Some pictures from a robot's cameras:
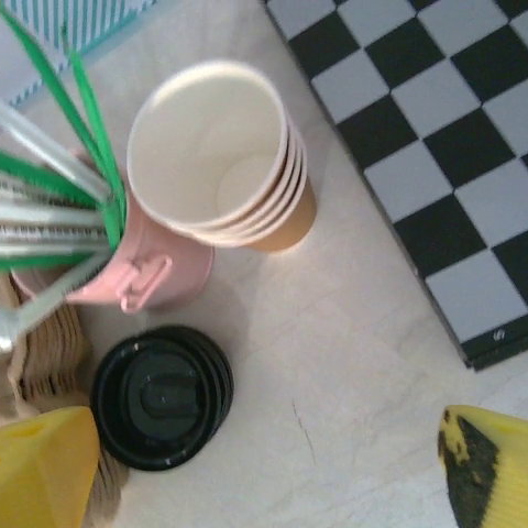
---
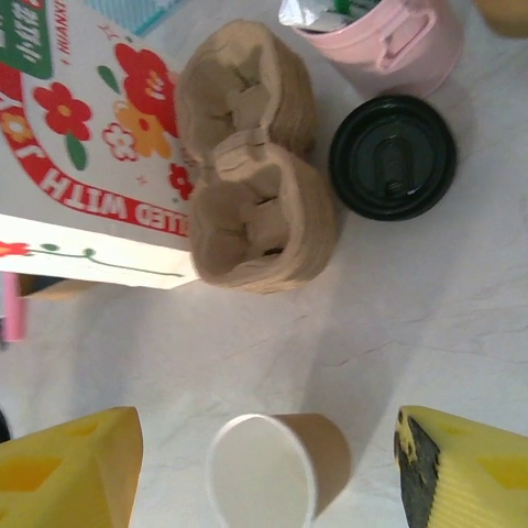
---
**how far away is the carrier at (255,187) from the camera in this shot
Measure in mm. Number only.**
355

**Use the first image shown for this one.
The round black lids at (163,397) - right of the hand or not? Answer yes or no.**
no

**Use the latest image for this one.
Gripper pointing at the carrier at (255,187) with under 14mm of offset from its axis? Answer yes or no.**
no

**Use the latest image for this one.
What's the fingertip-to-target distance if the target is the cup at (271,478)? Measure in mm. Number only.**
287

